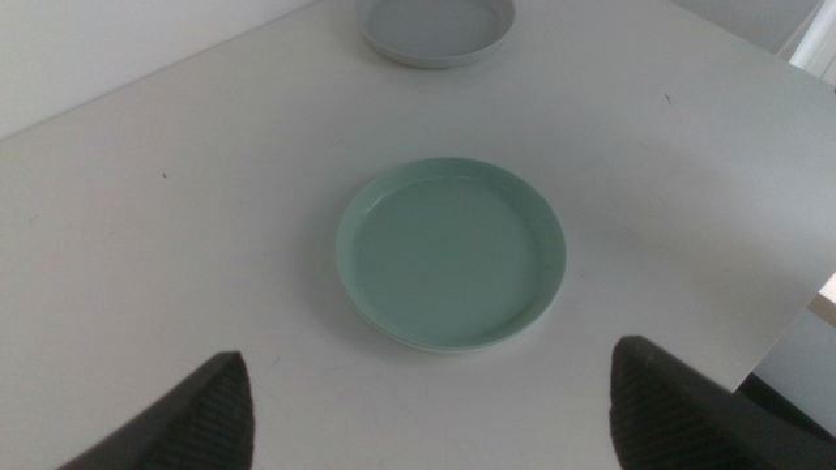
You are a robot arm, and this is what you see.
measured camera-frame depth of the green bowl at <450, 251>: 49 cm
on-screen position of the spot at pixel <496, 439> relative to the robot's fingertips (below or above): Below
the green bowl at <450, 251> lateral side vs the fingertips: Right
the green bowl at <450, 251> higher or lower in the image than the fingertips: Higher
